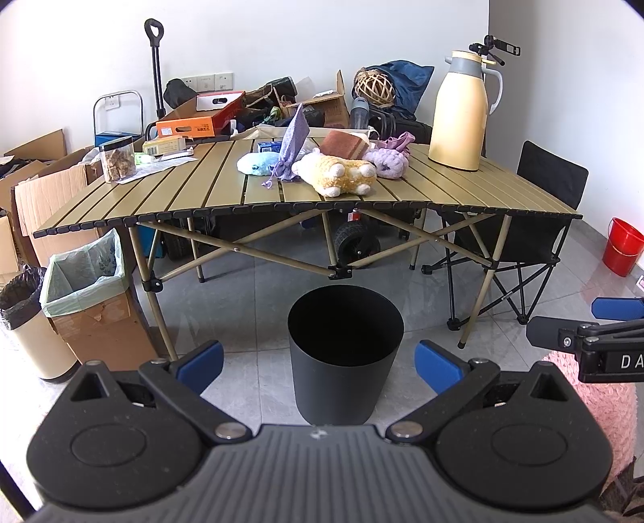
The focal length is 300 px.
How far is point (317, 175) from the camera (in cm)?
43.6
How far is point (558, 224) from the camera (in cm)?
71.7
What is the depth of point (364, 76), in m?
1.19
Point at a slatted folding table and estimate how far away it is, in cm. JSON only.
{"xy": [201, 197], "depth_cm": 45.2}
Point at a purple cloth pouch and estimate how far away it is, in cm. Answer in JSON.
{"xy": [291, 143], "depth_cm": 48.4}
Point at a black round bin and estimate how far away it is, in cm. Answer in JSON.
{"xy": [345, 354], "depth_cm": 73.5}
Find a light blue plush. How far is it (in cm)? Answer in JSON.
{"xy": [257, 163], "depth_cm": 52.0}
